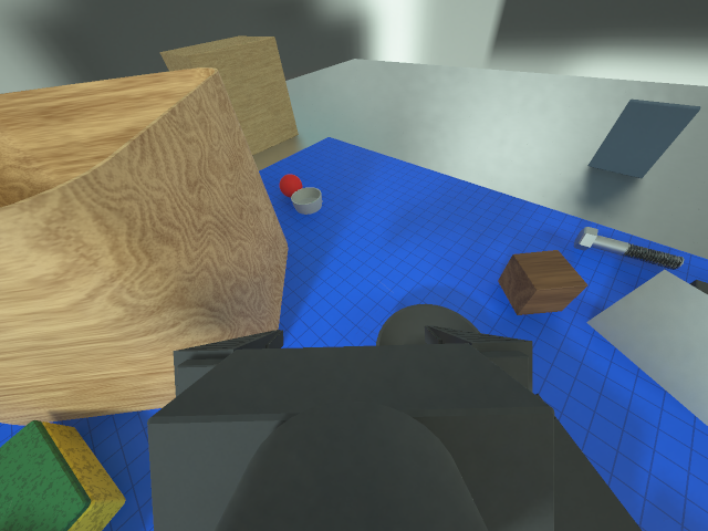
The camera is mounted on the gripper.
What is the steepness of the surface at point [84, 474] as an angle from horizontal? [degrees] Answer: 89
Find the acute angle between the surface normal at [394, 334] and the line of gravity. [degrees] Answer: 51
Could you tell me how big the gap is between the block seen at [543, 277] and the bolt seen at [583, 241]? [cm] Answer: 7.2
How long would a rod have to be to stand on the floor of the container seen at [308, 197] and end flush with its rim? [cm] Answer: 1.8
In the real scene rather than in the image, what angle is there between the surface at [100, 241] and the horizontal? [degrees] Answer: 90
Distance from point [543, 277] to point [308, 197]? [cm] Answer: 35.9
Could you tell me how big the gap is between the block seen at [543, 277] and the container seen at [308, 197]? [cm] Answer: 28.3
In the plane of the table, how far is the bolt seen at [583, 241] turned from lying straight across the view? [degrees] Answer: 34
